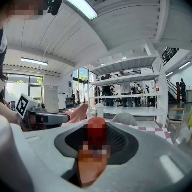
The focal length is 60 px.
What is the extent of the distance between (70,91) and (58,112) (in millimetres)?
2015

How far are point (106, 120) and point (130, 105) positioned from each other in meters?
1.373

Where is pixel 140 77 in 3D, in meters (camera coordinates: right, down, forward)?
(1.008, -0.432, 1.057)

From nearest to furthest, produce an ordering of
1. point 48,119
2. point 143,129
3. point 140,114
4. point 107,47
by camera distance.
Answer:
1. point 48,119
2. point 143,129
3. point 140,114
4. point 107,47

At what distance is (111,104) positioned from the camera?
6.332 ft

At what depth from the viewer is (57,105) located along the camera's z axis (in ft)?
10.811

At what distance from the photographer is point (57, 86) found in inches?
129.40

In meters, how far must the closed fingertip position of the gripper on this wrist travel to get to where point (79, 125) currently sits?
0.034

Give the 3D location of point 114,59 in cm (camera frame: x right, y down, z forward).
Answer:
(250.7, -488.1, 651.8)

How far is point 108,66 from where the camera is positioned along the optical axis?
1419 mm

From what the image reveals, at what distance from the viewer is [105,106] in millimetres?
1944

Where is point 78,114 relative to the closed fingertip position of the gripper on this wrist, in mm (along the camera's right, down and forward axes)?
(-505, 514, 1502)

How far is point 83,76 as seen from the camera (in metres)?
6.269

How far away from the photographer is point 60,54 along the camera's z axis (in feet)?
5.982

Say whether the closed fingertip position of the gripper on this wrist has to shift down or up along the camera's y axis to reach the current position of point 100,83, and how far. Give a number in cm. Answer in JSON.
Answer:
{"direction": "up", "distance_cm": 43.2}

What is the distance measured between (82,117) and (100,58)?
2269mm

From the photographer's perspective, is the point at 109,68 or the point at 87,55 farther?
the point at 87,55

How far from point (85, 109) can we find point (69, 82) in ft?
12.509

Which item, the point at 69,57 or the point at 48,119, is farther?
the point at 69,57

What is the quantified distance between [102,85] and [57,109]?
3.302 m

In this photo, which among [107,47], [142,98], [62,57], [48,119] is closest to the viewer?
[48,119]

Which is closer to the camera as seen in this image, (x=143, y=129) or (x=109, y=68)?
(x=143, y=129)

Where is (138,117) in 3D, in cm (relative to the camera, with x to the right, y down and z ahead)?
(130.9, 68.1, 145.5)

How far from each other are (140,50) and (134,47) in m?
5.630

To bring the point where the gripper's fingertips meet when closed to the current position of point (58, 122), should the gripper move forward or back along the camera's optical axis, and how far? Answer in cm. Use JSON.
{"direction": "forward", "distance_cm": 3.5}

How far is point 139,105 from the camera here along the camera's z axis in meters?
2.623

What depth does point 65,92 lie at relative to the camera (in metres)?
4.246
